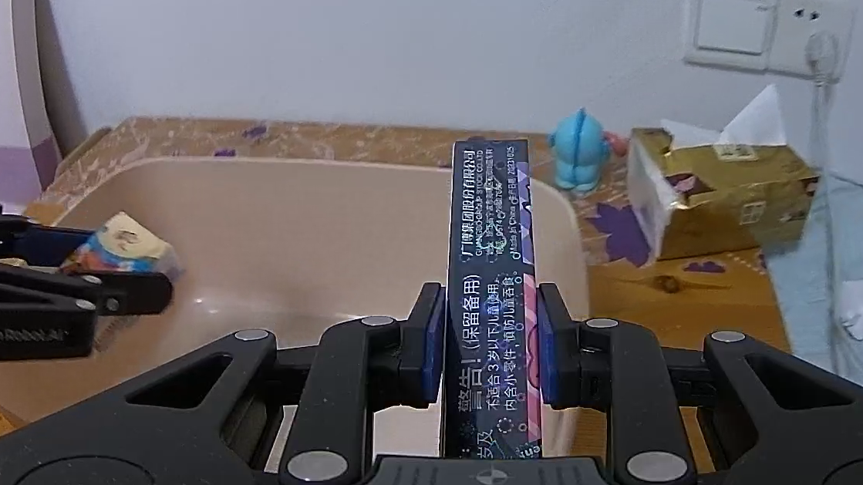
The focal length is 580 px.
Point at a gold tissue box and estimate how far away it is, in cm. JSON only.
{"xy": [699, 200], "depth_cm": 39.0}
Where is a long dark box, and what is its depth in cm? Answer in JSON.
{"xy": [489, 419], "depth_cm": 10.7}
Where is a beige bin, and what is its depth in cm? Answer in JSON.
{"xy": [292, 248], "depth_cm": 36.0}
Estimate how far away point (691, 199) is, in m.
0.39
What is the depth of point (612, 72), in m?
0.55
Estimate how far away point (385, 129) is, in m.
0.61
